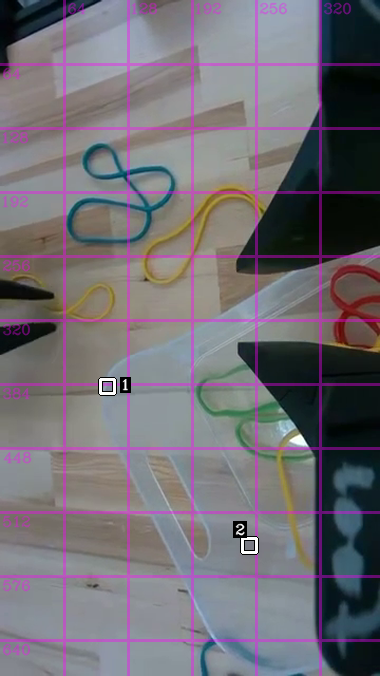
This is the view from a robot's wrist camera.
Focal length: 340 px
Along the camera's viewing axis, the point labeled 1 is 24.8cm out.
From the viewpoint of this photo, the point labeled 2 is 21.6cm away.
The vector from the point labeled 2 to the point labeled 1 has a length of 14.2cm.
